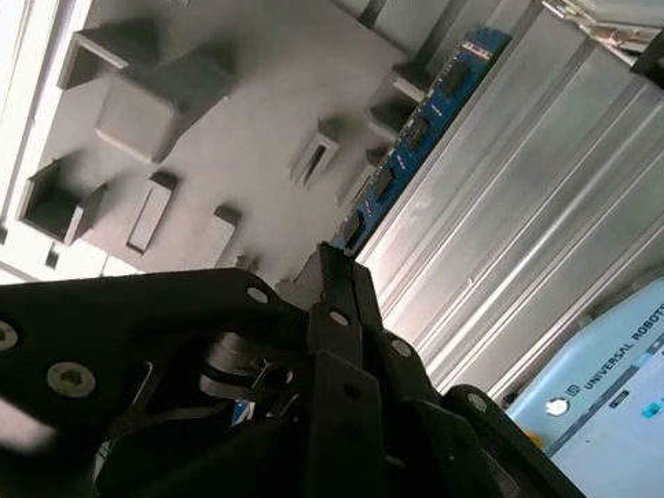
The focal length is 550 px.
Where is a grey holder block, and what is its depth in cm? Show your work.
Pixel: (50, 209)
Edges: (26, 182), (94, 221)
Span in the image = √((94 − 26)² + (221 − 182)²) = 78 px
Physical span ≈ 4.7 cm
Distance from the camera = focal length × physical span / span in the image = 550 × 4.7 / 78 = 33.1 cm
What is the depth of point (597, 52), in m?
0.315
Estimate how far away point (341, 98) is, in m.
0.331
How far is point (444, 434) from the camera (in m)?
0.098
